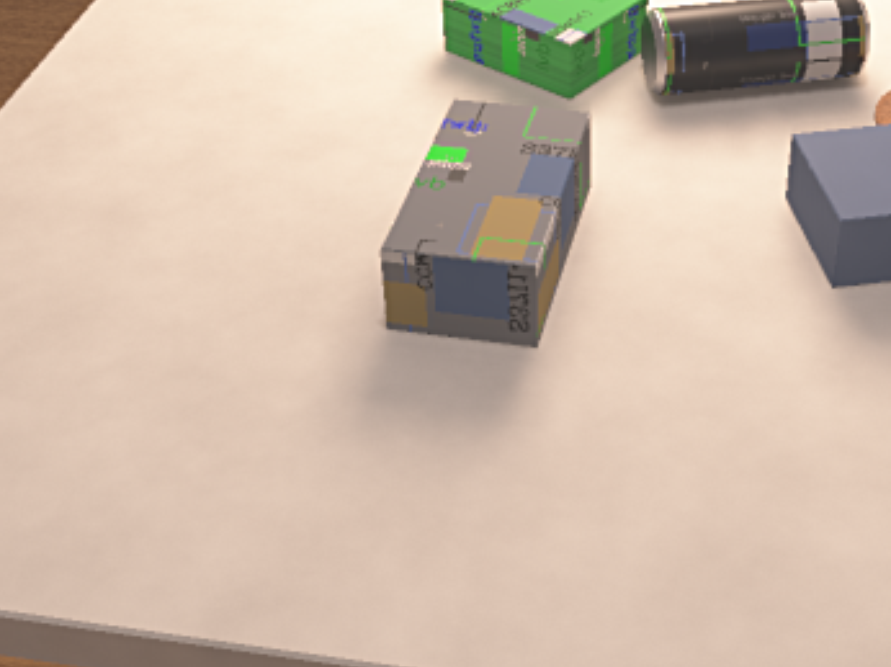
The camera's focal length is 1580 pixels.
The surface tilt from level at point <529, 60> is 90°.
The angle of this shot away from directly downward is 51°.
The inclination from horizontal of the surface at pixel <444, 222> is 0°.
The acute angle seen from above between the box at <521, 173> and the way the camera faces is 17°.
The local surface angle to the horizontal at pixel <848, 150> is 0°.
